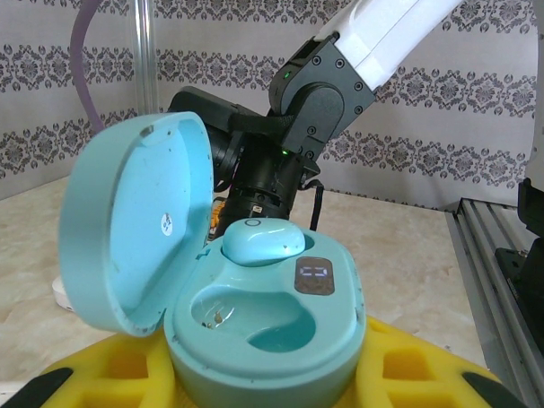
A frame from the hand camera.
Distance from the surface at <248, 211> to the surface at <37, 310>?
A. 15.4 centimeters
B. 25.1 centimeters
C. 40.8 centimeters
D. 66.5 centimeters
B. 25.1 centimeters

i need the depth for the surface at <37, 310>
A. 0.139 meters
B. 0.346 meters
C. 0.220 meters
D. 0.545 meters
B. 0.346 meters

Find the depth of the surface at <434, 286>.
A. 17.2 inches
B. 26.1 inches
A. 17.2 inches

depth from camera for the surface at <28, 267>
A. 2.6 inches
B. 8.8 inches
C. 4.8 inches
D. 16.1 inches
D. 16.1 inches

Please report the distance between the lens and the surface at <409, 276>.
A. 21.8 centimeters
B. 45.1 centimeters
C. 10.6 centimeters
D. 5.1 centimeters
B. 45.1 centimeters

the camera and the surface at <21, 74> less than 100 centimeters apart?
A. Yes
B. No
A. Yes

